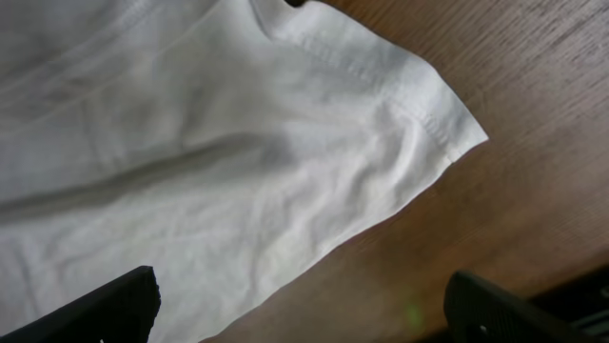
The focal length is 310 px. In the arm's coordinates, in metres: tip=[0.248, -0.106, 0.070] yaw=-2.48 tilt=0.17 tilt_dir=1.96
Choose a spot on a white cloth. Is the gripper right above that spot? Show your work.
White cloth: at (280, 127)
Where the gripper would land: (309, 149)
Offset right in the picture ≈ -0.015 m
Offset up in the picture ≈ 0.012 m
Picture right, in the arm's axes = (cos(yaw), sin(yaw)) = (cos(-2.48), sin(-2.48)) = (-0.789, -0.614)
Picture up, in the arm's axes = (-sin(yaw), cos(yaw)) = (0.614, -0.789)
Move = offset right · picture right + offset up · picture up = -0.015 · (-0.789, -0.614) + 0.012 · (0.614, -0.789) = (0.019, 0.000) m
Target = tip + move = (0.248, -0.106) + (0.019, 0.000) = (0.267, -0.106) m
Distance to move = √(0.019² + 0.000²) = 0.019 m
Lined up (within 0.02 m)? 0.019 < 0.02, so yes
